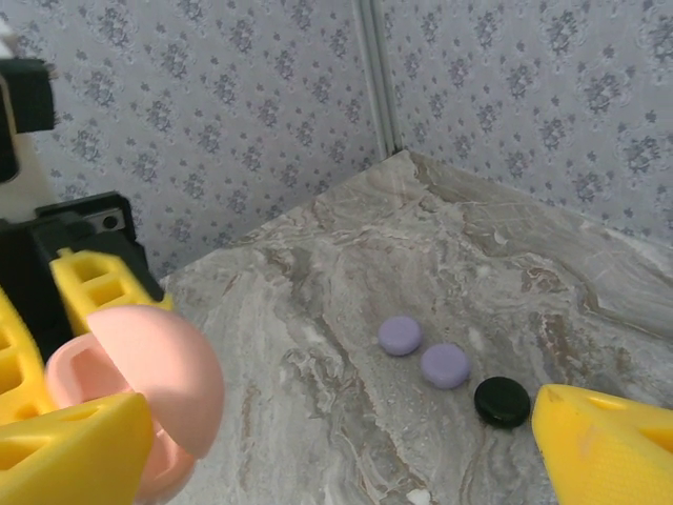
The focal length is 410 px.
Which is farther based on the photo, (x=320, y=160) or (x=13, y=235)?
(x=320, y=160)

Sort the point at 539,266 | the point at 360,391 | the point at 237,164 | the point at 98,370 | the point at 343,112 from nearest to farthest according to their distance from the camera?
1. the point at 98,370
2. the point at 360,391
3. the point at 539,266
4. the point at 237,164
5. the point at 343,112

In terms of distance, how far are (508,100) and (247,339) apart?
0.506 metres

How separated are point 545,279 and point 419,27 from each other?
463 millimetres

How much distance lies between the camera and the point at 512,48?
0.556 meters

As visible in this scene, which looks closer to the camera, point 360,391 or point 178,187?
point 360,391

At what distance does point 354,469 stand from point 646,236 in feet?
1.510

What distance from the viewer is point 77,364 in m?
0.106

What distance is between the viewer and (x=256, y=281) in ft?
2.067

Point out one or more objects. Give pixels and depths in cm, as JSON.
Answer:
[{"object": "marble table", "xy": [314, 316], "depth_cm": 54.3}, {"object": "lid", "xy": [158, 379], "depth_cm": 9.5}]

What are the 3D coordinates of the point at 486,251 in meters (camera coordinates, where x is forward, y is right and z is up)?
(0.559, 0.202, 0.001)

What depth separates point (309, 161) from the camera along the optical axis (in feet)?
2.726

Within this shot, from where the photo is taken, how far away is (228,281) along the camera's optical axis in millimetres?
646

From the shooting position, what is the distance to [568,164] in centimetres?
57.0

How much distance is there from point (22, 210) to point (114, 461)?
123 mm

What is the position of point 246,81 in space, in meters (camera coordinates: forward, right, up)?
(0.698, -0.156, 0.293)

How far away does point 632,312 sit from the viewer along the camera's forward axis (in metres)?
0.434

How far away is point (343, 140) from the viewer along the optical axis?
2.794 feet
